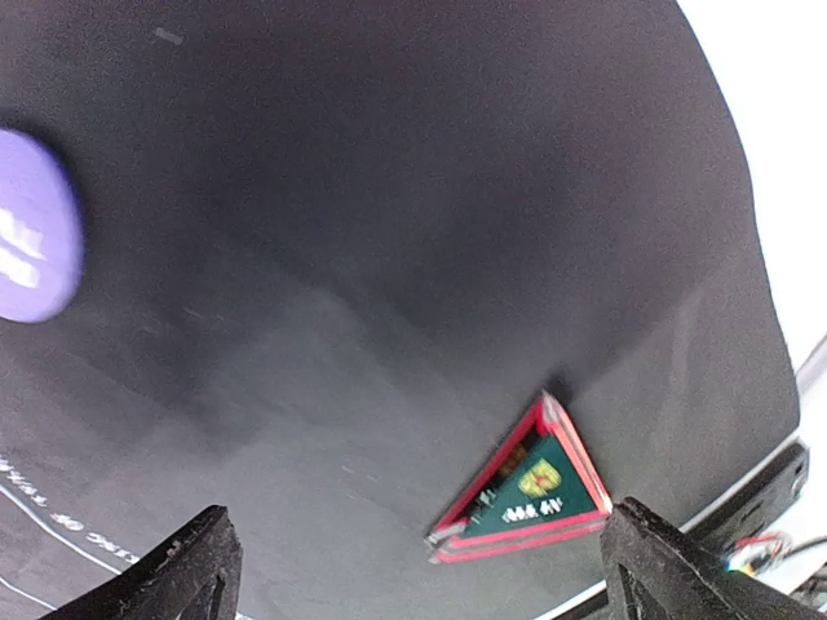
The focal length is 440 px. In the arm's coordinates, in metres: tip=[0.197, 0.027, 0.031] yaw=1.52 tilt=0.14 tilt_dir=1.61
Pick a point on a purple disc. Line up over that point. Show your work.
Purple disc: pixel (41, 235)
Where the gripper would land: (408, 461)
Gap right in the image ~ -0.084 m
Gap up in the image ~ 0.072 m
Image right, in the arm's axes = (cos(yaw), sin(yaw)) = (cos(1.52), sin(1.52)) = (0.051, 0.999)
Image up, in the arm's axes = (-sin(yaw), cos(yaw)) = (-0.999, 0.051)
Move = gap right * image right + gap up * image up = -0.084 * (0.051, 0.999) + 0.072 * (-0.999, 0.051) = (-0.076, -0.080) m
Target = tip + move = (0.197, 0.027) + (-0.076, -0.080) = (0.121, -0.053) m
Distance to move = sqrt((-0.076)**2 + (-0.080)**2) = 0.110 m
Lined up already (within 0.02 m)? 0.110 >= 0.02, so no
